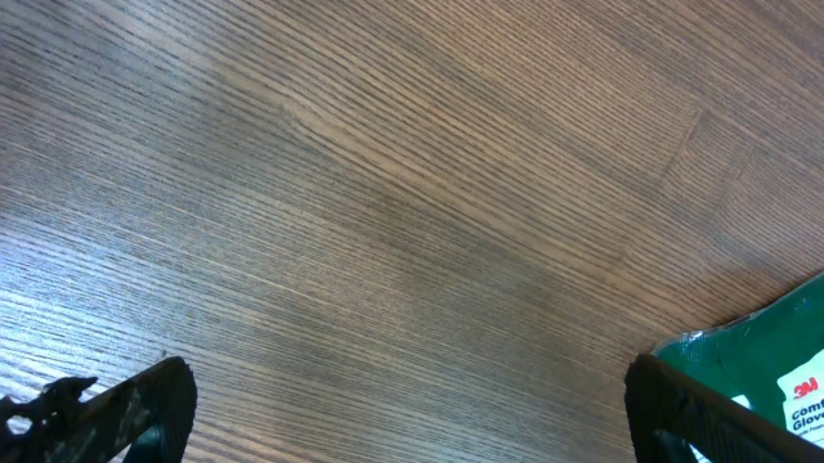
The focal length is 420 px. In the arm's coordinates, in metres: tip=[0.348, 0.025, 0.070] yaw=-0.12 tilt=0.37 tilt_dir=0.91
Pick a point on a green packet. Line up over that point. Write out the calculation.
Green packet: pixel (753, 358)
Where the gripper would land: (373, 283)
Offset right in the picture ~ 0.196 m
Offset up in the picture ~ -0.046 m
Picture right, in the arm's axes = (cos(yaw), sin(yaw)) = (cos(-0.12), sin(-0.12)) = (0.993, -0.120)
Picture up, in the arm's axes = (-sin(yaw), cos(yaw)) = (0.120, 0.993)
Move = offset right * picture right + offset up * picture up = 0.196 * (0.993, -0.120) + (-0.046) * (0.120, 0.993) = (0.189, -0.069) m
Target = tip + move = (0.348, 0.025) + (0.189, -0.069) = (0.537, -0.044) m
Length of the move = sqrt(0.189**2 + (-0.069)**2) = 0.201 m
Lined up already (within 0.02 m)? 0.201 >= 0.02, so no
